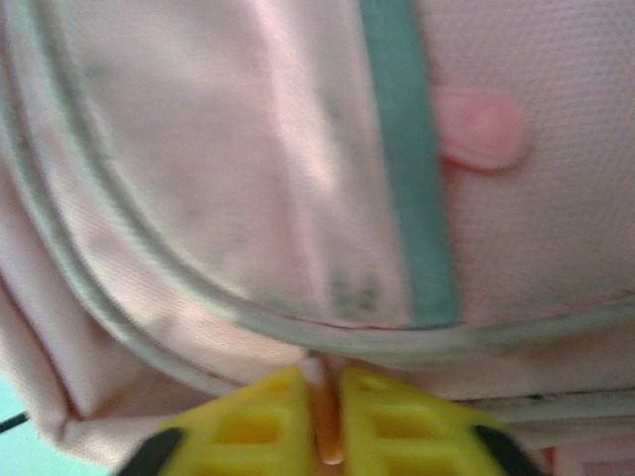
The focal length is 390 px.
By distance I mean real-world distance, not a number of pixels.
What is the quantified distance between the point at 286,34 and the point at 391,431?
7.7 centimetres

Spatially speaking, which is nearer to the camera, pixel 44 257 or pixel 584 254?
pixel 584 254

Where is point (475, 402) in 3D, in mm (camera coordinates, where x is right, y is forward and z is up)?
(36, 88, -36)

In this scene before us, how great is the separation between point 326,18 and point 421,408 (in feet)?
0.24

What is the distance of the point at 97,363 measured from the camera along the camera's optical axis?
9.9 centimetres

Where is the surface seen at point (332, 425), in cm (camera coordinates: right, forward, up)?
(0.3, 8.2, -3.9)

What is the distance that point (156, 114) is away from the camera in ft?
0.27

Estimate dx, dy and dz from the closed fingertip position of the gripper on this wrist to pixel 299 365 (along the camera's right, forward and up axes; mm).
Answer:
(-6, -8, 8)

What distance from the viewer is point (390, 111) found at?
7.1 centimetres

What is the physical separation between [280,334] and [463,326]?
1.46 inches

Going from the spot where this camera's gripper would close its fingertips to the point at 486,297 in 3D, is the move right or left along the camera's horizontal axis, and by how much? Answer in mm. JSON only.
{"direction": "right", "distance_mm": 31}

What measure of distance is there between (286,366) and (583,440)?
2.76 inches

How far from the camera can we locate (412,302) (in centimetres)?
7.7

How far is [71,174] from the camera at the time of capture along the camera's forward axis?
0.279 ft

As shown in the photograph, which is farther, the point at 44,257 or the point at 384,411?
the point at 44,257

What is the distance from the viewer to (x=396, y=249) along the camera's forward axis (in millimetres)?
76

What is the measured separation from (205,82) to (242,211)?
27 millimetres

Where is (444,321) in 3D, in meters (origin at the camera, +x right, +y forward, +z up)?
(0.025, 0.077, -0.016)

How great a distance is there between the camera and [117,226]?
84mm

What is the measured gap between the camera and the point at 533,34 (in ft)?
0.22

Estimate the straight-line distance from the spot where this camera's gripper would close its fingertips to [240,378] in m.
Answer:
0.02

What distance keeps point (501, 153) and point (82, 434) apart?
11.7 cm

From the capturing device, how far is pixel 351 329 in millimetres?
80
